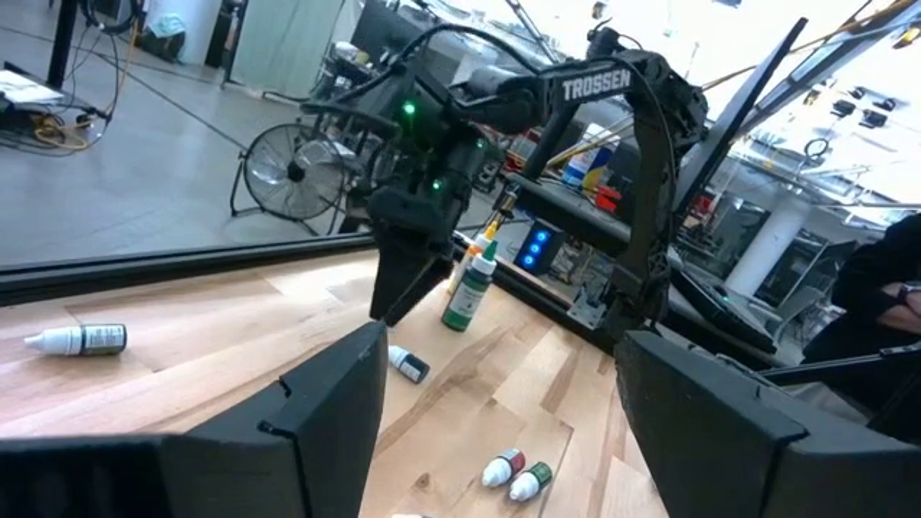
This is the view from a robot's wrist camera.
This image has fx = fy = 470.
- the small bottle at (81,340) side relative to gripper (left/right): left
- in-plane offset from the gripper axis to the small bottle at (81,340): 0.258 meters to the left, 0.092 meters down
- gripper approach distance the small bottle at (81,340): 0.166 meters
